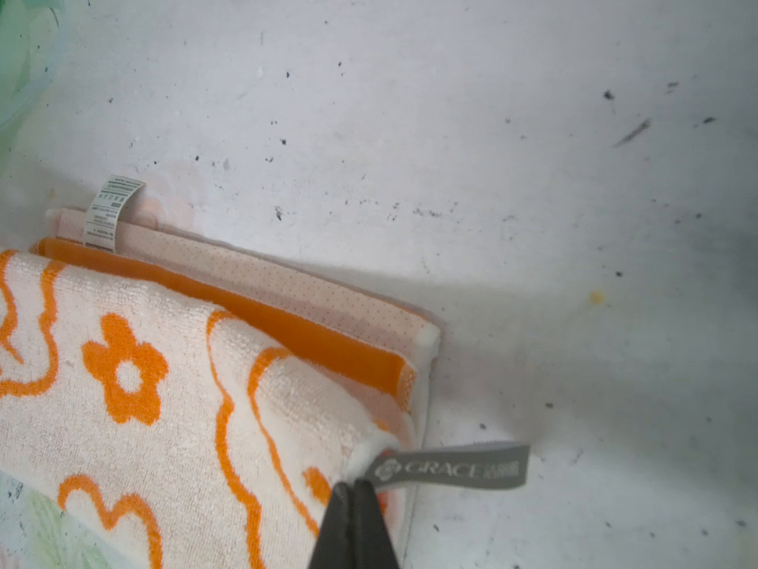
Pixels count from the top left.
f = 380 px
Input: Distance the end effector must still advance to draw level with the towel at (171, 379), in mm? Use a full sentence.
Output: The gripper's remaining advance to be level with the towel at (171, 379) is 65 millimeters.
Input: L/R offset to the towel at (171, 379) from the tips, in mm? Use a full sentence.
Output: Compared with the fingertips, the towel at (171, 379) sits off to the side by 73 millimeters left.
